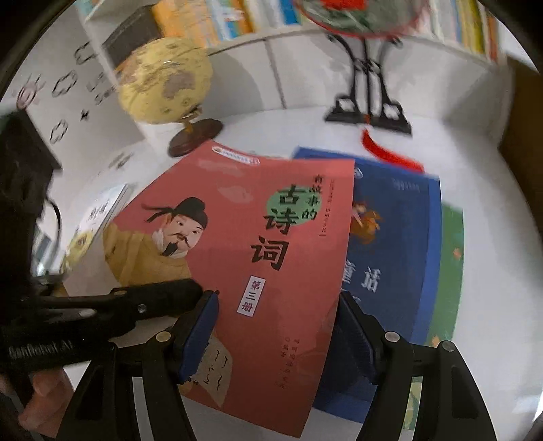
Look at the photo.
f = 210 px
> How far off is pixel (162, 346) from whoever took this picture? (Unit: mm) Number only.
63
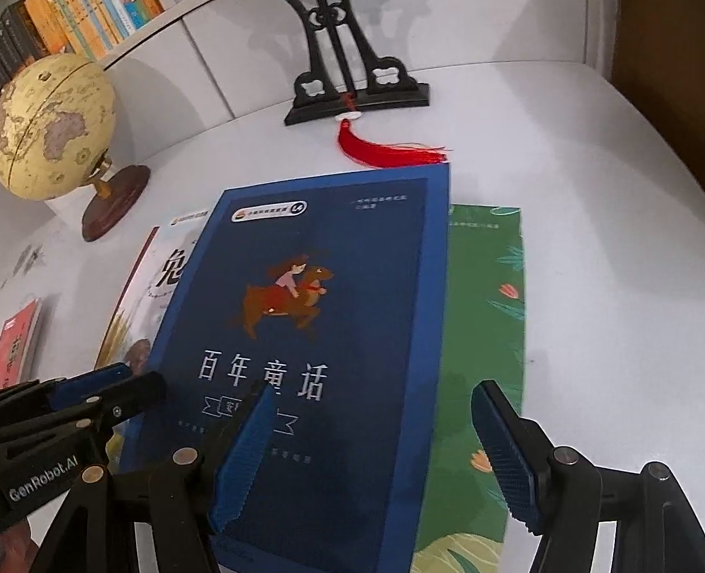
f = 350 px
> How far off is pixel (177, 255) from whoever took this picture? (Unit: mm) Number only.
235
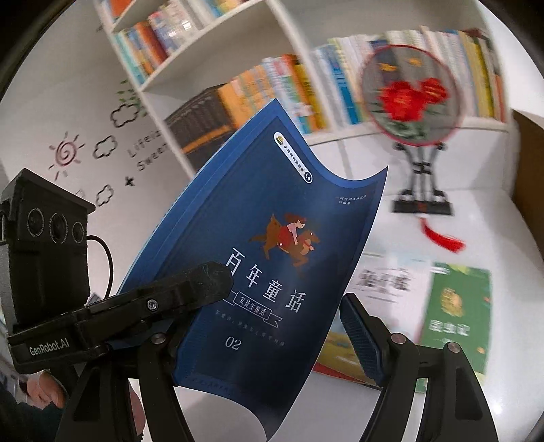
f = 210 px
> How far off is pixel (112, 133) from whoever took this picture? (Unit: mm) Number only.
1155
